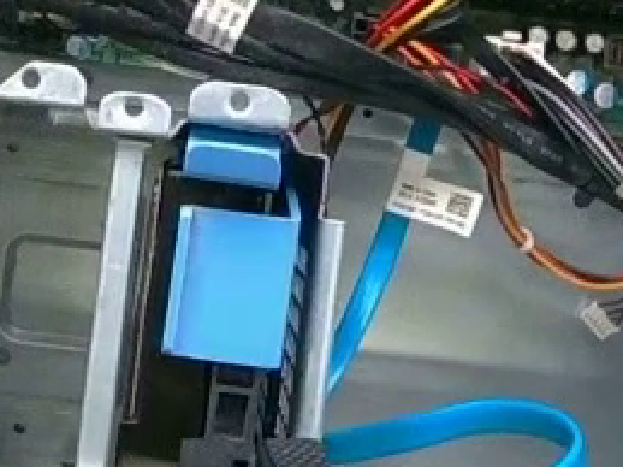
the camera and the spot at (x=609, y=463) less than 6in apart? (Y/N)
N
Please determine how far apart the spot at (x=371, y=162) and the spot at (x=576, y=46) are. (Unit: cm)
roughly 7.4cm
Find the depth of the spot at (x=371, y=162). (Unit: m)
Roughly 0.322m from the viewpoint.
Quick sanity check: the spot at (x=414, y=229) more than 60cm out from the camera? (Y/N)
N
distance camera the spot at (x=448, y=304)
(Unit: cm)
Roughly 33.5cm from the viewpoint.
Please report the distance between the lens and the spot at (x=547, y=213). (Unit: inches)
Close to 13.0in.
